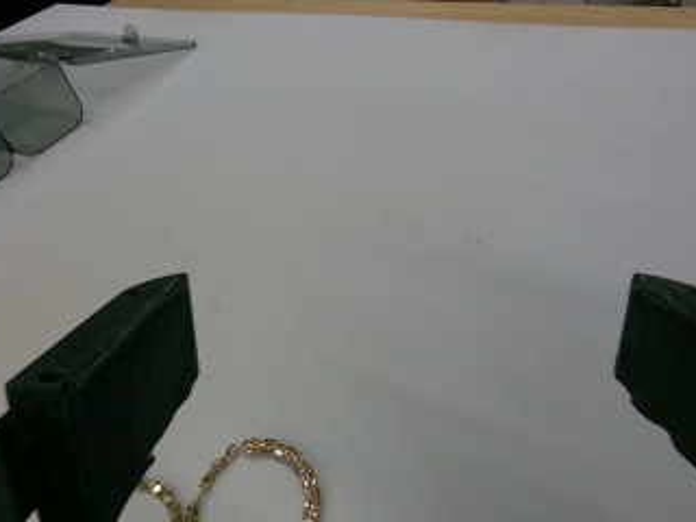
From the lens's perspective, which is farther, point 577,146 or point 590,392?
point 577,146

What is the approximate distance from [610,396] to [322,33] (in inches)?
14.44

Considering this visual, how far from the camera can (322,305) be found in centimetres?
20.2

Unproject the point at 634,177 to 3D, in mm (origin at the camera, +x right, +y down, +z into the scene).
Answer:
(139, -41, 224)

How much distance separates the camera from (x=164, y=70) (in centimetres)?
40.8

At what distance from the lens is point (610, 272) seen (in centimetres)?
18.9

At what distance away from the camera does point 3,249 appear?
0.875 feet

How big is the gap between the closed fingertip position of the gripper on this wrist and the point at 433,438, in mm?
71

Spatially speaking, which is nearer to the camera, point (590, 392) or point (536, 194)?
point (590, 392)

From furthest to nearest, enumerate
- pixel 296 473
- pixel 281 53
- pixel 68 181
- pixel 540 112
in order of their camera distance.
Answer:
pixel 281 53, pixel 68 181, pixel 540 112, pixel 296 473

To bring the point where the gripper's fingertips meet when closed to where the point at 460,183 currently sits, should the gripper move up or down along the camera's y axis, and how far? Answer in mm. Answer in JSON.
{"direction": "up", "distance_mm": 46}

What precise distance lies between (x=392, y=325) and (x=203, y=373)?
77mm

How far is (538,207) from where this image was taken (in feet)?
0.72

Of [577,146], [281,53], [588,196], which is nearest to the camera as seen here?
[588,196]

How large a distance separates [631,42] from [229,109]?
11.08 inches

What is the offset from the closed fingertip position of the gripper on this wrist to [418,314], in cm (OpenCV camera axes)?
(1.6, 1.5, 7.9)

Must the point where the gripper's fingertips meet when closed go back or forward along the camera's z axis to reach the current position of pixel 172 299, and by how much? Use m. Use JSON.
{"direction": "back", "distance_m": 0.028}

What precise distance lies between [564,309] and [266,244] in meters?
0.14

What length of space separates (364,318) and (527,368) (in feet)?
0.21

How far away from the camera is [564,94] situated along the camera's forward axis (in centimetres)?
28.1

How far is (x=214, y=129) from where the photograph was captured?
32.1cm

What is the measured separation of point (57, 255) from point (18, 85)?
139 mm

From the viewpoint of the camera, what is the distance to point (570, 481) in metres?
0.14

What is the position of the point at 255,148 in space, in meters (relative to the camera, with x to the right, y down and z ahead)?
(-0.057, -0.069, 0.295)

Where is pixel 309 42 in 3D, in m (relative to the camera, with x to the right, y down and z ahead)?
(-0.032, -0.185, 0.400)

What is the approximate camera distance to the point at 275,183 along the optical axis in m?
0.27

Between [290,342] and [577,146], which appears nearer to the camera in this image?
[290,342]
